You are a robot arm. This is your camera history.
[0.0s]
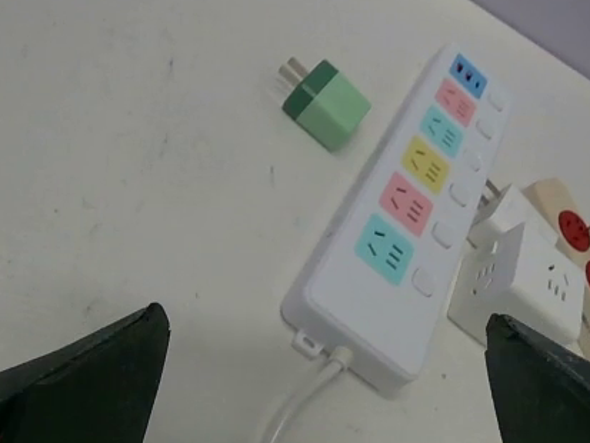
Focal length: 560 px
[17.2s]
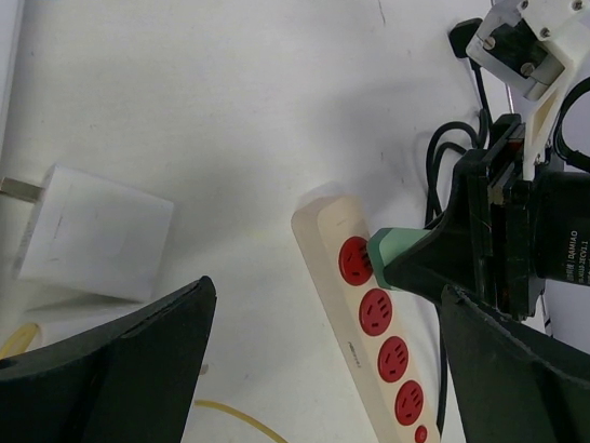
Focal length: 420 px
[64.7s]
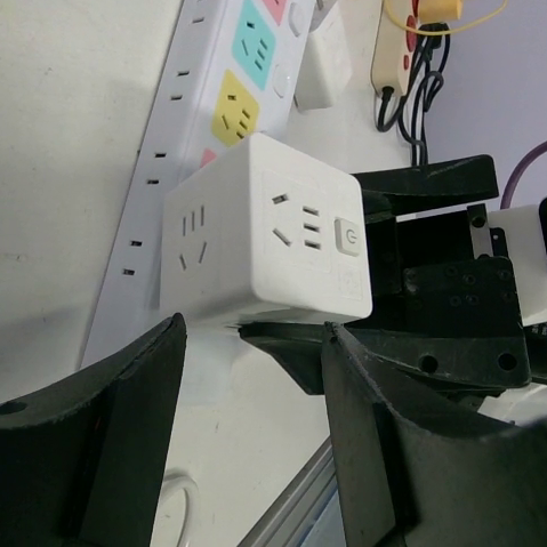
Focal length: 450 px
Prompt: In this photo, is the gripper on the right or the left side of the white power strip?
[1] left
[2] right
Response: 2

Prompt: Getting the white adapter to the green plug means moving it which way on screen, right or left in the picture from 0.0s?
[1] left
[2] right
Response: 1

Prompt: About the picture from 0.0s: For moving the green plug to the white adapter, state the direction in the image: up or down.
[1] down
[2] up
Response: 1

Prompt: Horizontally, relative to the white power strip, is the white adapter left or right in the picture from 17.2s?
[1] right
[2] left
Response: 2

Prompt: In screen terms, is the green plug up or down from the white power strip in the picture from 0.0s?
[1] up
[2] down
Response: 1

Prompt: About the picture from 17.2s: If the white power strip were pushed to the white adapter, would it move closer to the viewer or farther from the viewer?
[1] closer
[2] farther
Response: 1

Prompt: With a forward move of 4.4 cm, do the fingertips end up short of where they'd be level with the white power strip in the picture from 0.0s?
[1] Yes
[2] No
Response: 1

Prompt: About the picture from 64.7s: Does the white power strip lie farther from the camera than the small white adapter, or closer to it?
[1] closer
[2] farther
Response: 2

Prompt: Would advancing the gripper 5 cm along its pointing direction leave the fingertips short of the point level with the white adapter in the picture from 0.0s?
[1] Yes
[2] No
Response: 1

